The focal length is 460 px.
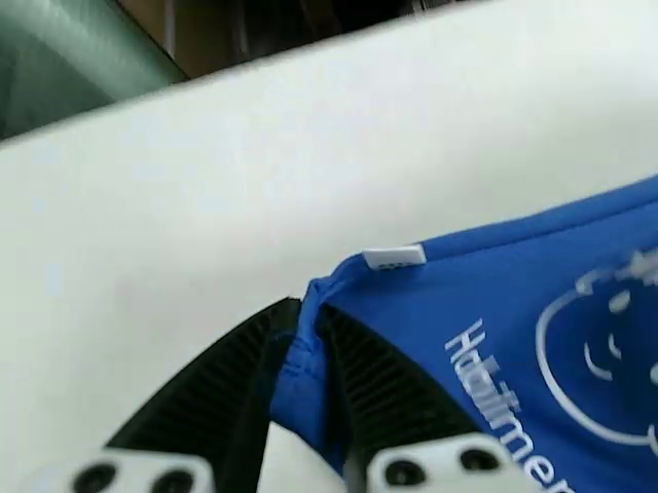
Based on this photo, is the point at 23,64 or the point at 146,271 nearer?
the point at 146,271

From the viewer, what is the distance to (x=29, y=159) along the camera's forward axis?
399 mm

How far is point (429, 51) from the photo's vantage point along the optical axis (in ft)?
1.107

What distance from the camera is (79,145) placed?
38.9 centimetres

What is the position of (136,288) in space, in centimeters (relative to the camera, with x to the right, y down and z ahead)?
(-13.6, 2.9, 33.0)

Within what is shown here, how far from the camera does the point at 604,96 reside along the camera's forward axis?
296mm

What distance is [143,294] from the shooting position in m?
0.327

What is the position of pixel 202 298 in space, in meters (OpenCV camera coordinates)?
(-0.086, 0.035, 0.315)

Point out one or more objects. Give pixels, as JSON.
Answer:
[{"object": "small white sewn-in label", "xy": [393, 260]}]

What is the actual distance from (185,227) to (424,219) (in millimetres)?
169

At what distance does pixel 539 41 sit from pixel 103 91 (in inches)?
36.30

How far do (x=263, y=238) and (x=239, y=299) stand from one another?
44 millimetres

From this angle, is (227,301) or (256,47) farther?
(256,47)

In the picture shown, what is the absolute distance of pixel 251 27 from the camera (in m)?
1.620

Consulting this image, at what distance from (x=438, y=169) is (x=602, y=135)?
10.1 cm

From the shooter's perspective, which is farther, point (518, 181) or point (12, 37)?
point (12, 37)

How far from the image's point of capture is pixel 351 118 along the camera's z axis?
1.094 ft

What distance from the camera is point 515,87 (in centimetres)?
31.2
